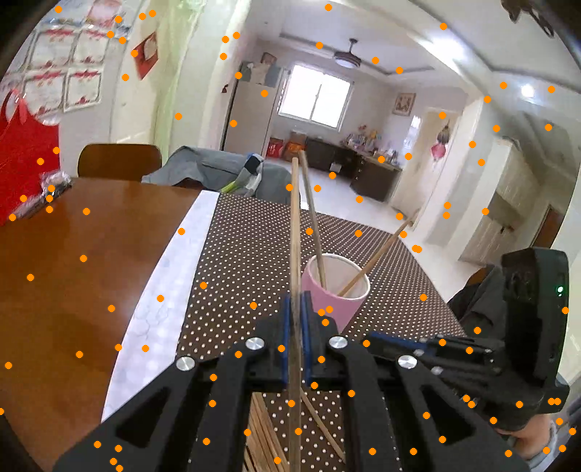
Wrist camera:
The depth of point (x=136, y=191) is 486 millimetres.
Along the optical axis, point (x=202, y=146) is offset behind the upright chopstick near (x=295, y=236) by 1869 millimetres.
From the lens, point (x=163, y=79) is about 1353 millimetres away.
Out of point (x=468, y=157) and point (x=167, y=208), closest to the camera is point (x=167, y=208).
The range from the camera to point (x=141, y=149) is 633 millimetres.
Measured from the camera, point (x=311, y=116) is 4277 millimetres away.
